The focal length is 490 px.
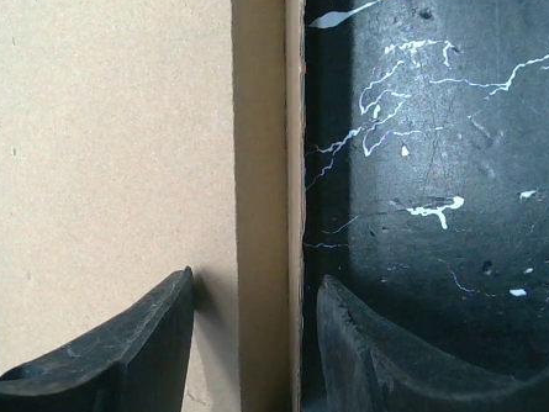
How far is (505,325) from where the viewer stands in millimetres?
136

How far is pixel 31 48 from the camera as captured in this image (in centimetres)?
17.6

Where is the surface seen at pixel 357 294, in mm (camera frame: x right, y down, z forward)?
(27, 29, 156)

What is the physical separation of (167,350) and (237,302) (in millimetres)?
37

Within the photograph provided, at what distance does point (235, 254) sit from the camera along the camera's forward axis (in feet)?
0.461

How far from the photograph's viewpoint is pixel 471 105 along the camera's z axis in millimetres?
138

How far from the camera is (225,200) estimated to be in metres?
0.141

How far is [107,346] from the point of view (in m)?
0.087

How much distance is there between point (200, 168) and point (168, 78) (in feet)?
0.097

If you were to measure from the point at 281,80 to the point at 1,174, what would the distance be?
0.394 feet

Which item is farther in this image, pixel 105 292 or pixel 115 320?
pixel 105 292

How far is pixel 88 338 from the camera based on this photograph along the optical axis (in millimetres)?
91

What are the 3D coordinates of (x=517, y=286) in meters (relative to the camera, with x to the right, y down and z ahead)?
(0.067, 0.022, 0.134)

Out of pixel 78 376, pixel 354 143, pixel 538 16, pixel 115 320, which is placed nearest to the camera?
pixel 78 376

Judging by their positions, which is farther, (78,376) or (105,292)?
(105,292)

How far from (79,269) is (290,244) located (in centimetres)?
7.7

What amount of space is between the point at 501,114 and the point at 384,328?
0.073 metres

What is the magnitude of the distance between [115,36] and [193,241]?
71 millimetres

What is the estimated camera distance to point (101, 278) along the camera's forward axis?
6.55 inches

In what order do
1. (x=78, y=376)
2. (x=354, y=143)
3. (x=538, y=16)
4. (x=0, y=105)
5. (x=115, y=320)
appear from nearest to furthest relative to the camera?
(x=78, y=376), (x=115, y=320), (x=538, y=16), (x=354, y=143), (x=0, y=105)

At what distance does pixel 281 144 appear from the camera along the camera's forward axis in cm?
15.5

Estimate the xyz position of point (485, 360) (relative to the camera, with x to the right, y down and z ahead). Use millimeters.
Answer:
(61, 45, 139)

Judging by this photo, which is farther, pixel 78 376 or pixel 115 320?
pixel 115 320
